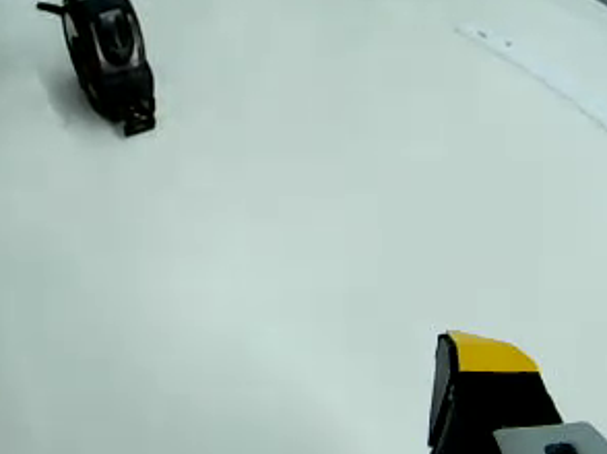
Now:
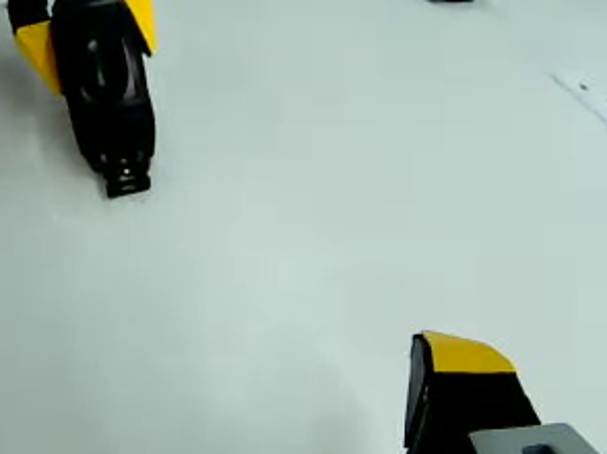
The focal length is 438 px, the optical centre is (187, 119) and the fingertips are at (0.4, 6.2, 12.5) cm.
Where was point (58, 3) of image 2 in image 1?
out of view
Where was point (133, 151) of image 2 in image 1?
[139, 101]
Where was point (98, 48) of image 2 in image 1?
[115, 20]
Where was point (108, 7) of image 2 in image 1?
out of view
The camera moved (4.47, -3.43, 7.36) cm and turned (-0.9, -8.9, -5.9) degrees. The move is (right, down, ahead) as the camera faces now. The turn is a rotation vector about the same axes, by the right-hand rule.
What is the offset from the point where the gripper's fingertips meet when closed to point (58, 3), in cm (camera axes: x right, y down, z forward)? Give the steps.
In image 1: out of view, so can't triangulate
Depth ≈ 23.8 cm
Right of the camera ≈ -7.4 cm
Down from the camera ≈ -6.7 cm
Offset = (right, down, depth) − fingertips = (-7.4, -6.7, 23.8) − (0.4, 6.2, 12.5) = (-7.8, -12.9, 11.3) cm
Between the fingers? no
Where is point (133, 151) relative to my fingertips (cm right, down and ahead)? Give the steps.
In image 1: (139, 101)
Lens distortion: small
Corrected for the turn = (139, 101) rotated by (0.9, 8.9, 5.9) degrees = (210, 93)
Parallax in x = 210 − 133 = 77 px
Pixels from centre = 210 − 187 = 23 px
Depth = (focal length × move right − pixels from centre × move ahead) / parallax = (438 × 4.47 − 23 × 7.36) / 77 = (1957.86 − 169.28) / 77 = 1788.58 / 77 = 23.2 cm
Right of the camera = (x − centre x) × depth / focal length = (133 − 187) × 23.2 / 438 = -2.9 cm
Down from the camera = (y − centre y) × depth / focal length = (151 − 119) × 23.2 / 438 = 1.7 cm
Offset = (right, down, depth) − fingertips = (-2.9, 1.7, 23.2) − (0.4, 6.2, 12.5) = (-3.3, -4.5, 10.7) cm
Between the fingers? no
